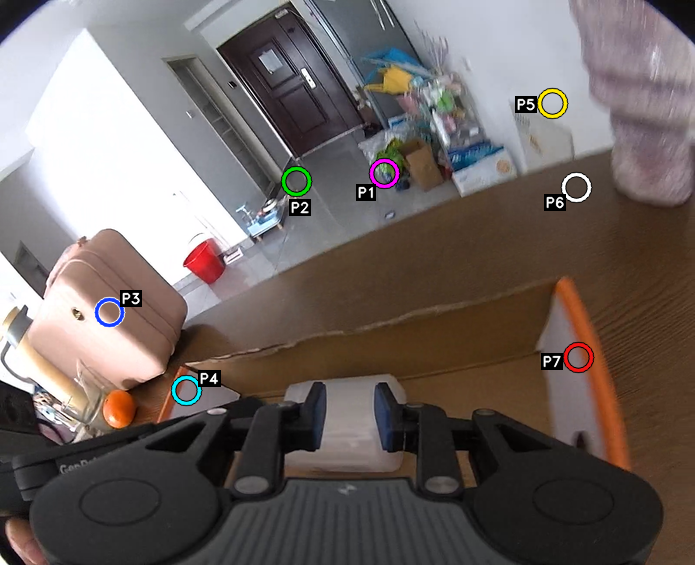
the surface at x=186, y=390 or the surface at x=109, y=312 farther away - the surface at x=109, y=312
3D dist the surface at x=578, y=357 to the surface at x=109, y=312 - 49.8 cm
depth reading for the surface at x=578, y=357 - 13.2 cm
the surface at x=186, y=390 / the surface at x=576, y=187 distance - 46.7 cm
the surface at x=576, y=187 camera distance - 27.7 cm
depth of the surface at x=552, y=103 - 64.7 cm
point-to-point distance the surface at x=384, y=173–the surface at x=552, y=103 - 167.3 cm
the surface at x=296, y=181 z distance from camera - 351.8 cm
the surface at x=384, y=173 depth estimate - 222.9 cm
